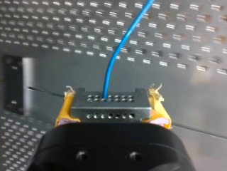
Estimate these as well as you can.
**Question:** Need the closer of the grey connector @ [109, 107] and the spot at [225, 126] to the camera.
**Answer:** the grey connector @ [109, 107]

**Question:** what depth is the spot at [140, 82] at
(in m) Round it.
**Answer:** about 0.26 meters

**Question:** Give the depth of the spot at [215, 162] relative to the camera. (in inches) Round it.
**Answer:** about 9 inches

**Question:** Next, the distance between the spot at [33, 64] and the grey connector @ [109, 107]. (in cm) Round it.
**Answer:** about 26 centimeters

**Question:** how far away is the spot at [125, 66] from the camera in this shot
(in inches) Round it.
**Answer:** about 11 inches

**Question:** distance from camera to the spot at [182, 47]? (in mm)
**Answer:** about 233 millimeters

